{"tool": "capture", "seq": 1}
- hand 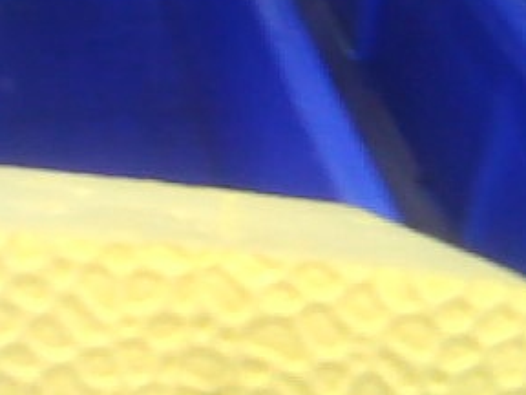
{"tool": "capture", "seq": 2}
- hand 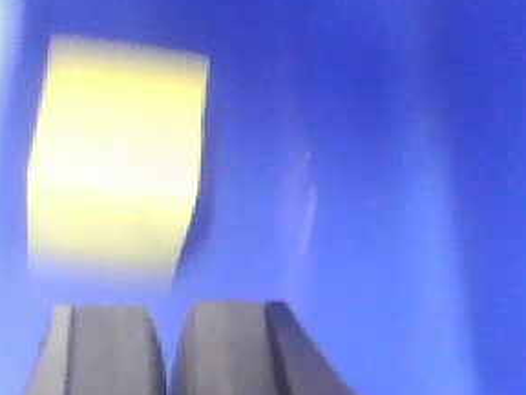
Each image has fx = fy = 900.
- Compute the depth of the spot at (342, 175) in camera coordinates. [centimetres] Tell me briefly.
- The spot at (342, 175) sits 39.4 centimetres from the camera.
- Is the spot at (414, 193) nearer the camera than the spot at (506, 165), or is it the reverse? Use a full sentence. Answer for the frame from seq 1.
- Of the spot at (414, 193) and the spot at (506, 165), the camera is closer to the spot at (506, 165).
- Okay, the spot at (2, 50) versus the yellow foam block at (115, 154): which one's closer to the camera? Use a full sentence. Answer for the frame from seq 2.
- For the spot at (2, 50) versus the yellow foam block at (115, 154), closer to the camera is the yellow foam block at (115, 154).
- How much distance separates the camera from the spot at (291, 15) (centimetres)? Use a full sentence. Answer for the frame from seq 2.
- The distance from the camera to the spot at (291, 15) is 43.9 centimetres.
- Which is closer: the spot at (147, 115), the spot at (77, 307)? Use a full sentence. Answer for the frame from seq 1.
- In the comparison between the spot at (147, 115) and the spot at (77, 307), the closer to the camera is the spot at (77, 307).
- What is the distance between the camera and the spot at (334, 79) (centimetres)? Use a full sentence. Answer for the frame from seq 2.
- Seen from the camera, the spot at (334, 79) lies at a depth of 42.1 centimetres.
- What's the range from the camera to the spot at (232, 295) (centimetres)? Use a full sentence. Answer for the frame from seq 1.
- The distance from the camera to the spot at (232, 295) is 8.0 centimetres.
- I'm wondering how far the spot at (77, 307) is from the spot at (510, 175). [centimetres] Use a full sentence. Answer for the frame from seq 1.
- The distance from the spot at (510, 175) to the spot at (77, 307) is 41.2 centimetres.
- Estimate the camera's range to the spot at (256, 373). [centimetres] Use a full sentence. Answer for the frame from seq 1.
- The camera sees the spot at (256, 373) at a depth of 8.1 centimetres.
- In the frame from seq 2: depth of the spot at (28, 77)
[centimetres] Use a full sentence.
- The photo places the spot at (28, 77) at a depth of 38.9 centimetres.
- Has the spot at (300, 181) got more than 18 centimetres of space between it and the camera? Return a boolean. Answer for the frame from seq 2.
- true
